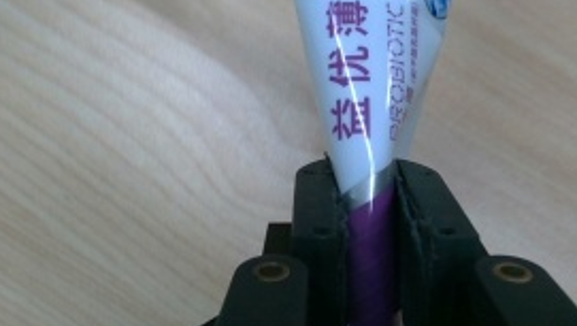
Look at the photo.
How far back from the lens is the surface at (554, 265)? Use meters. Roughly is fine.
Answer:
about 0.15 meters
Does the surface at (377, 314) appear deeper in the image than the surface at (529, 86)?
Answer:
no
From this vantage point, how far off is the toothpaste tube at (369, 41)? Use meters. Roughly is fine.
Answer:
about 0.09 meters
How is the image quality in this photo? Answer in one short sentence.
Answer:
The image is low resolution and a little soft, but the main objects are still clear.
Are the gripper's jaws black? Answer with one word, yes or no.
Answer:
Yes
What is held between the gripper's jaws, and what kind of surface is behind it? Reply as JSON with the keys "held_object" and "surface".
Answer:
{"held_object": "white and purple tube", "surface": "light wood-grain surface"}
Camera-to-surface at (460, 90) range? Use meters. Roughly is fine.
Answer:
about 0.17 meters
